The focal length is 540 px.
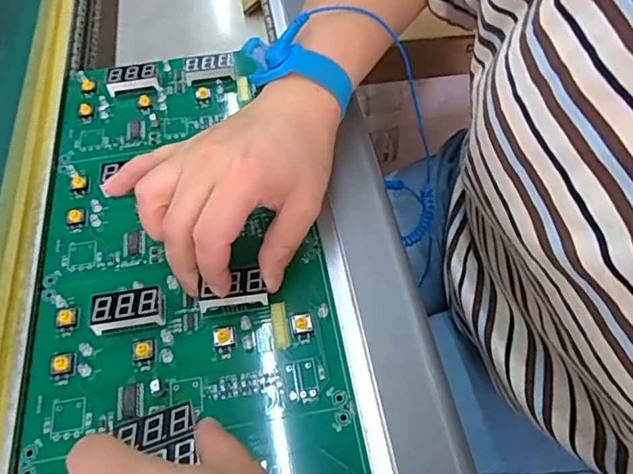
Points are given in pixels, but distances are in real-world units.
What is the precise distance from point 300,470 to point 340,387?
46 millimetres

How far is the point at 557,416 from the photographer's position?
0.29 m

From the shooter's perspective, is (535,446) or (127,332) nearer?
(127,332)

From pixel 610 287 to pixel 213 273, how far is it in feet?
0.60

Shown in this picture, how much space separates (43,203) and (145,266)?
0.09 meters

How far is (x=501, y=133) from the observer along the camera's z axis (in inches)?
10.52

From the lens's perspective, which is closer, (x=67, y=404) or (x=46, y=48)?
(x=67, y=404)

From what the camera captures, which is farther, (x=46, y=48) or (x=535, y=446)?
(x=46, y=48)

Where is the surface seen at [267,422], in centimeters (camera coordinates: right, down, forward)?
(-2.5, 9.5, 27.3)

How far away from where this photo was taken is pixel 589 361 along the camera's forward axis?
24.1 cm

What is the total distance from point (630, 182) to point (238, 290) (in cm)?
19.5

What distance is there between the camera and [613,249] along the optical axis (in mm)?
216

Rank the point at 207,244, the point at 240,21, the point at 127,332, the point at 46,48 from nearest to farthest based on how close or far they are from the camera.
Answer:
the point at 207,244 < the point at 127,332 < the point at 46,48 < the point at 240,21

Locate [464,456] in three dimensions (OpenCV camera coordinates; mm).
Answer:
(68, 102, 248)

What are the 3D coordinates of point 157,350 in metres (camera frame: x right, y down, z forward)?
(-0.088, 0.063, 0.296)

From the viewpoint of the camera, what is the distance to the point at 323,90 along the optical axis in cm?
31.0

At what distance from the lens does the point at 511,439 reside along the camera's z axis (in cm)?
39.9

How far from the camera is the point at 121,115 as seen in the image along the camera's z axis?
404mm

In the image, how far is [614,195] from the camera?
0.22 meters

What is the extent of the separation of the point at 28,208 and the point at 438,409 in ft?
0.91

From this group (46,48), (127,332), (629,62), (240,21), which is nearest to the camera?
(629,62)

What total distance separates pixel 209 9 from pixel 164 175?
0.46 metres

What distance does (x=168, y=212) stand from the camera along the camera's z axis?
28.5 cm
